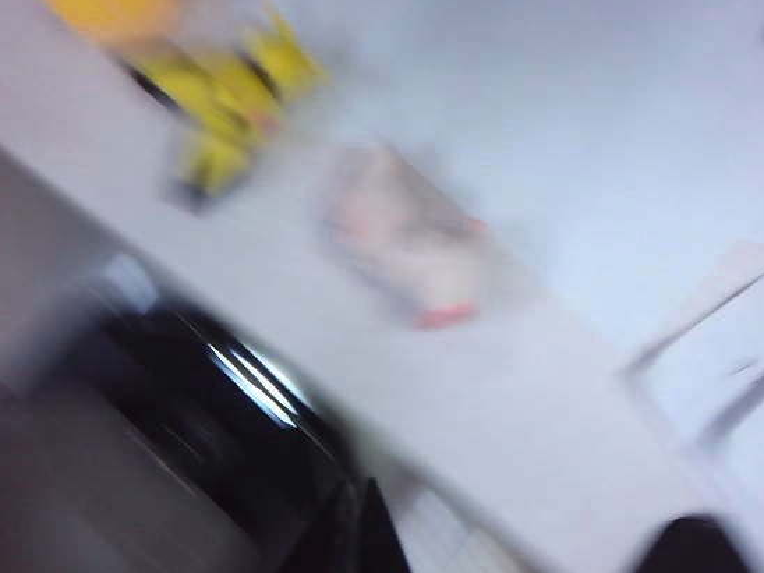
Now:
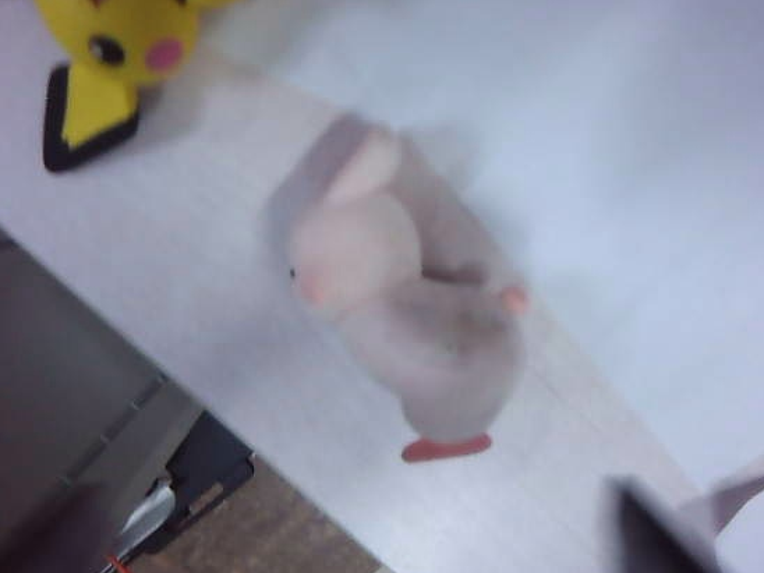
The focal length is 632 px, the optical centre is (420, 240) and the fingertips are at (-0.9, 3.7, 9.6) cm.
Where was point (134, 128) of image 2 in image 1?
[249, 178]
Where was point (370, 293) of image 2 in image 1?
[393, 228]
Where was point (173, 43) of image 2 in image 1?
[274, 120]
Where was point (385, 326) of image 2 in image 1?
[401, 244]
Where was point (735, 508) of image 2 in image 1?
[655, 358]
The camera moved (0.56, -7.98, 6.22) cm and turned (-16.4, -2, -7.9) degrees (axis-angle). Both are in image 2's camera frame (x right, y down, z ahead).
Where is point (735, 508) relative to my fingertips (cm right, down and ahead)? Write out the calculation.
Match in image 1: (655, 358)
Lens distortion: small
Corrected for the turn = (655, 358) rotated by (16.4, 2, 7.9) degrees = (670, 209)
Parallax in y = 209 - 508 = -299 px
Pixels from centre = 209 - 240 = -31 px
Depth = (focal length * move down - pixels from centre * move ahead) / parallax = (632 * (-7.98) - (-31) * 6.22) / (-299) = (-5043.36 - (-192.82)) / (-299) = -4850.54 / (-299) = 16.2 cm
Right of the camera = (x - centre x) * depth / focal length = (735 - 420) * 16.2 / 632 = 8.1 cm
Down from the camera = (y - centre y) * depth / focal length = (508 - 240) * 16.2 / 632 = 6.9 cm
From the fingertips = (right, down, depth) - fingertips = (8.1, 6.9, 16.2) - (-0.9, 3.7, 9.6) = (9.0, 3.2, 6.6) cm
Between the fingers? no
